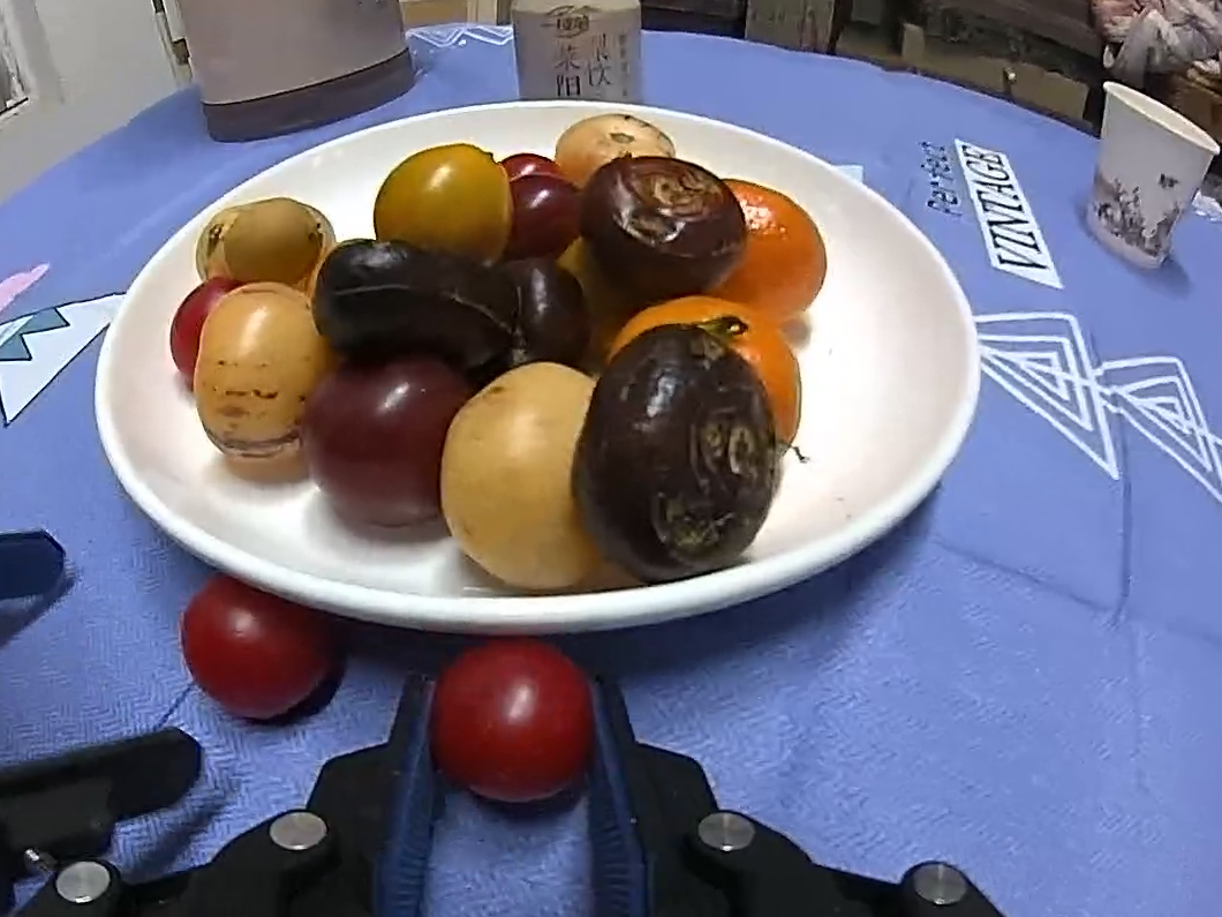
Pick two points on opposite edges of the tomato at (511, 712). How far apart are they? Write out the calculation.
Real size ≈ 2.8 cm
Edge pixels: (511, 640), (511, 806)
Size in the image = 806 - 640 = 166 px
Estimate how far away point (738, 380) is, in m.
0.111
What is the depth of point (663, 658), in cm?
14.5
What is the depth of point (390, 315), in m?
0.135
